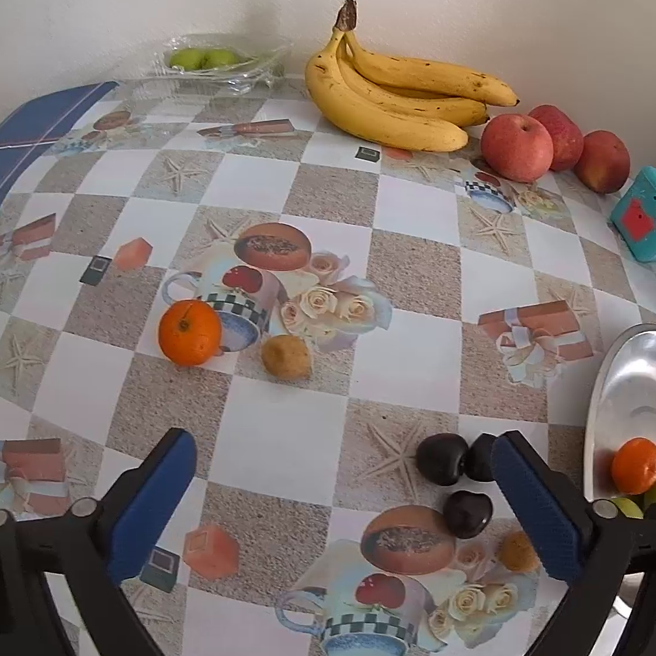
(1) If the small orange seen at x=628, y=480 slides left in the image, does the sideways gap between it and the small brown fruit seen at x=284, y=353 get smaller? Return JSON.
Solution: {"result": "yes"}
(2) Pushing the small orange seen at x=628, y=480 over toward the small brown fruit seen at x=284, y=353: left or right, camera view? Return JSON.
Solution: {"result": "left"}
(3) Working up from the photo's lower edge, would the small orange seen at x=628, y=480 be met sooner than the small brown fruit seen at x=284, y=353? Return JSON.
Solution: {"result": "yes"}
(4) Moving your eyes downward from the top of the picture, which do you hit first: the small orange seen at x=628, y=480 or the small brown fruit seen at x=284, y=353? Return JSON.
Solution: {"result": "the small brown fruit"}
